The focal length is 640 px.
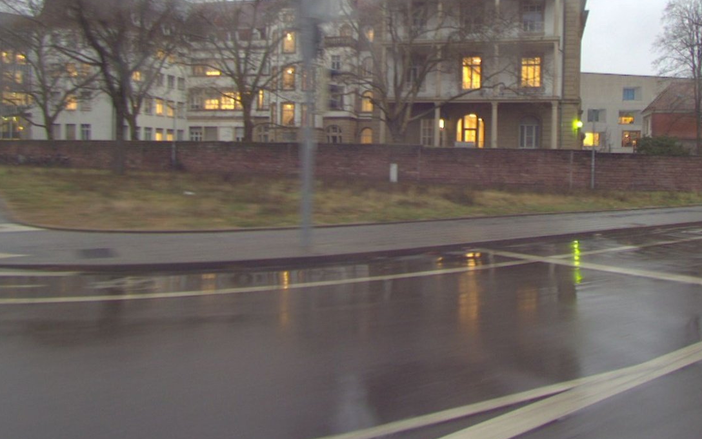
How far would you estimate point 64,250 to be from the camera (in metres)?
10.3

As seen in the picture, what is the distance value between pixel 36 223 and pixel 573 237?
11.4m

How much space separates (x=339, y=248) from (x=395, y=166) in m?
29.6

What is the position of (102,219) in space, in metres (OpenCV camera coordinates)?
(-4.94, -0.01, 13.00)

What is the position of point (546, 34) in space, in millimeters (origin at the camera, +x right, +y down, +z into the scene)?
(14623, -13196, 46302)

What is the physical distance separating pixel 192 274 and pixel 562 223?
10.5 meters

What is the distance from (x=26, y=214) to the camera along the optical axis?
1361 cm

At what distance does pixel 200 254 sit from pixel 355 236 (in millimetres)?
3384

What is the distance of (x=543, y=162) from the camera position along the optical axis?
37.8m

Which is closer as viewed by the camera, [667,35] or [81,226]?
[81,226]

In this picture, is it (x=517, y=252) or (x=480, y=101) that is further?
(x=480, y=101)

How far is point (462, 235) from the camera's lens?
13256 millimetres

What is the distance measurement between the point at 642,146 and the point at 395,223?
2878 centimetres

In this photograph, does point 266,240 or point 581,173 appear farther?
point 581,173

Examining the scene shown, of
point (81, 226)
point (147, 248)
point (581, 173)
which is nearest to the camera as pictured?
point (147, 248)

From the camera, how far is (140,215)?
45.5ft

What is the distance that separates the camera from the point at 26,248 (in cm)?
1049

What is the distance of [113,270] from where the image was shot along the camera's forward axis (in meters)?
9.48

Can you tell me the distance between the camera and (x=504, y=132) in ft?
166

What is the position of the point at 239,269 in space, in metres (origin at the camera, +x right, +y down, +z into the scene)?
(-1.68, 0.72, 9.90)

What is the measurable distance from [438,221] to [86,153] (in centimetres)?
4372

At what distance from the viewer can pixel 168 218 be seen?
13533 millimetres

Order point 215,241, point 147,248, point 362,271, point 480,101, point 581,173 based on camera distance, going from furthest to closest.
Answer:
point 480,101, point 581,173, point 215,241, point 147,248, point 362,271
